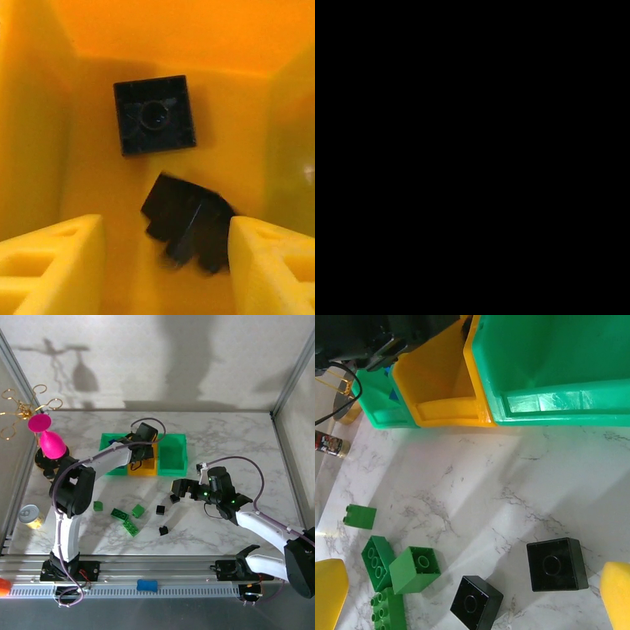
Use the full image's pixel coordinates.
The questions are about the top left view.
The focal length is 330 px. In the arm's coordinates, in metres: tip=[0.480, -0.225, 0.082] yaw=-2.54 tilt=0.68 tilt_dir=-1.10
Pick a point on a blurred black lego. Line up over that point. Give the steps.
Blurred black lego: at (187, 224)
Going straight down, the gripper lands at: (157, 216)
Offset right in the picture ≈ 0.011 m
Offset up in the picture ≈ -0.002 m
Picture right, in the arm's axes = (cos(yaw), sin(yaw)) = (cos(-2.54), sin(-2.54)) = (-0.824, -0.566)
Picture up, in the arm's axes = (-sin(yaw), cos(yaw)) = (0.566, -0.824)
Move = offset right · picture right + offset up · picture up = 0.011 · (-0.824, -0.566) + (-0.002) · (0.566, -0.824) = (-0.010, -0.005) m
New position = tip + move = (0.480, -0.225) + (-0.010, -0.005) = (0.470, -0.230) m
Length of the move = √((-0.010)² + (-0.005)²) = 0.011 m
Already lined up (within 0.02 m)? 0.011 < 0.02, so yes
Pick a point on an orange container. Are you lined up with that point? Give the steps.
Orange container: at (6, 139)
Going straight down, the gripper lands at: (157, 216)
Offset right in the picture ≈ -0.047 m
Offset up in the picture ≈ 0.026 m
Picture right, in the arm's axes = (cos(yaw), sin(yaw)) = (cos(-2.54), sin(-2.54)) = (-0.824, -0.566)
Picture up, in the arm's axes = (-sin(yaw), cos(yaw)) = (0.566, -0.824)
Move = offset right · picture right + offset up · picture up = -0.047 · (-0.824, -0.566) + 0.026 · (0.566, -0.824) = (0.053, 0.005) m
New position = tip + move = (0.480, -0.225) + (0.053, 0.005) = (0.533, -0.220) m
Length of the move = √(0.053² + 0.005²) = 0.053 m
Lined up (within 0.02 m)? 0.053 ≥ 0.02, so no
